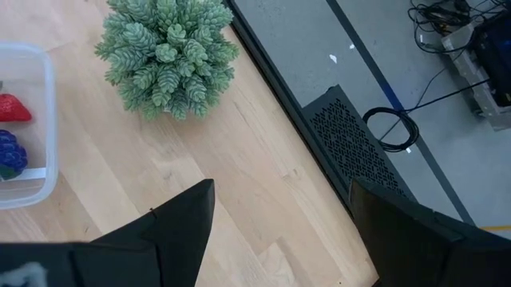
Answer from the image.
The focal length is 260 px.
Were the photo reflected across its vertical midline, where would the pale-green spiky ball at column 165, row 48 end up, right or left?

right

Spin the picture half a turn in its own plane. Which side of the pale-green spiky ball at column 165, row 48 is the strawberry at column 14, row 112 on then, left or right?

right

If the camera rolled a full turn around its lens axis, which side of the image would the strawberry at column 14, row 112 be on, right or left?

left

